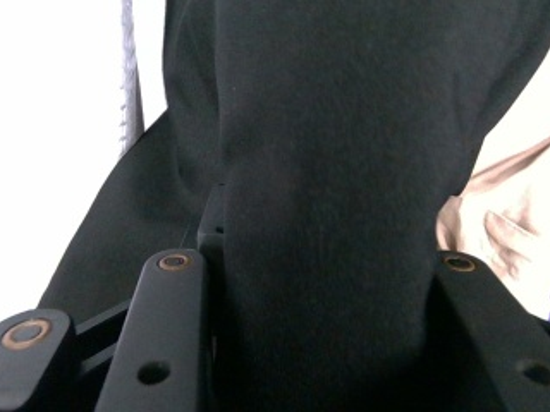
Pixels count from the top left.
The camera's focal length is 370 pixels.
(1) depth from camera for the spot at (363, 315)
Options: 0.03m | 0.21m | 0.11m | 0.06m
Solution: 0.06m
(2) Give me the range from the camera to the spot at (253, 119).
Options: 0.07m | 0.14m
Solution: 0.07m
(3) What's the depth to the spot at (391, 368)?
Options: 0.12m | 0.06m | 0.02m | 0.03m
Solution: 0.06m
(4) Which is the more distant of the spot at (11, 19) and the spot at (360, 275)?
Options: the spot at (360, 275) | the spot at (11, 19)
Solution: the spot at (11, 19)
(5) which is deeper the spot at (71, 158) or the spot at (373, 261)
Options: the spot at (373, 261) | the spot at (71, 158)
Solution: the spot at (71, 158)
(6) Q: distance between the spot at (360, 275) and the spot at (253, 119)?
Options: 0.03m | 0.06m | 0.02m
Solution: 0.03m
